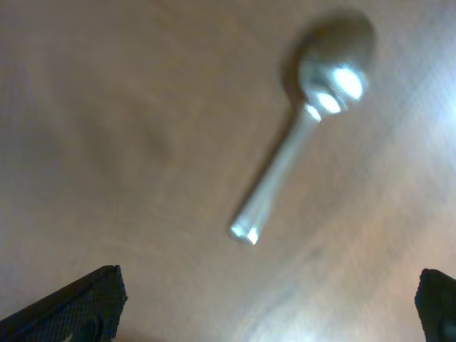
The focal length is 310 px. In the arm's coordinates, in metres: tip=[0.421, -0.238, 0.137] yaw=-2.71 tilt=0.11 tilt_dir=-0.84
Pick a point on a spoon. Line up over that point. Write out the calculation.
Spoon: at (334, 62)
Spot straight below the gripper: (275, 155)
Offset right in the image ≈ 0.039 m
Offset up in the image ≈ 0.066 m
Image right, in the arm's axes = (cos(yaw), sin(yaw)) = (cos(-2.71), sin(-2.71)) = (-0.908, -0.418)
Image up, in the arm's axes = (-sin(yaw), cos(yaw)) = (0.418, -0.908)
Move = offset right * image right + offset up * image up = 0.039 * (-0.908, -0.418) + 0.066 * (0.418, -0.908) = (-0.008, -0.076) m
Target = tip + move = (0.421, -0.238) + (-0.008, -0.076) = (0.413, -0.314) m
Distance to move = sqrt((-0.008)^2 + (-0.076)^2) = 0.076 m
Lined up to begin with (within 0.02 m)? 0.076 >= 0.02, so no
